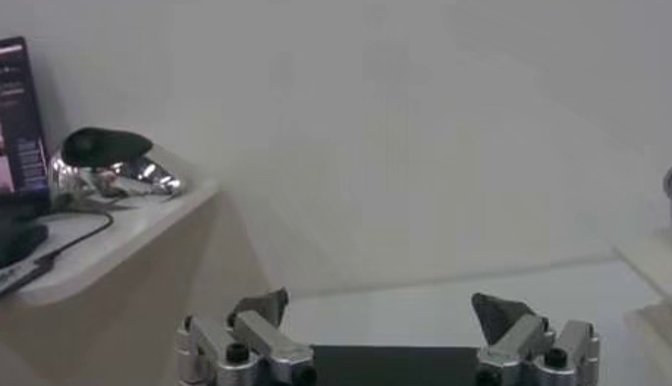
Prompt: depth of the point at column 79, row 278
Give it in centimetres. Tell me briefly.
Response: Its depth is about 45.2 centimetres.

Prompt: Give me the direct distance from the point at column 542, row 169 to the point at column 562, row 74. Give it in centimetres. Tell me briefly.
Response: It comes to 13.0 centimetres.

Prompt: Need depth of the point at column 335, row 188 from the camera. Give it in centimetres. Tell me briefly.
Response: Roughly 71.2 centimetres from the viewpoint.

Prompt: how far is it the point at column 35, row 295 to the point at column 79, row 278
Give it in centimetres. Tell me briefly.
Response: Around 3.5 centimetres.

